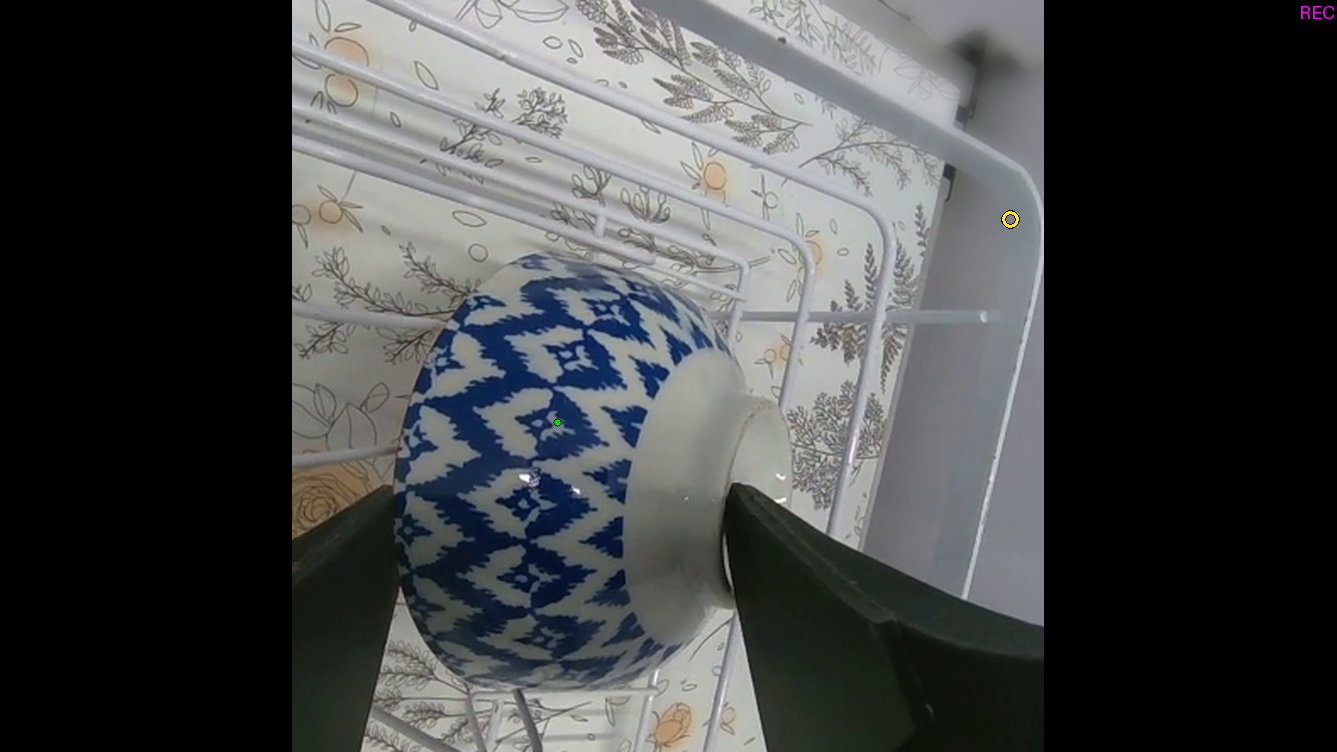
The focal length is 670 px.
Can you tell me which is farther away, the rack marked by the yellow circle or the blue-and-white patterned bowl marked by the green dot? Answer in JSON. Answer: {"estimate": "rack"}
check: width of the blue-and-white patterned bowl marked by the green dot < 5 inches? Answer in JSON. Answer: {"estimate": true}
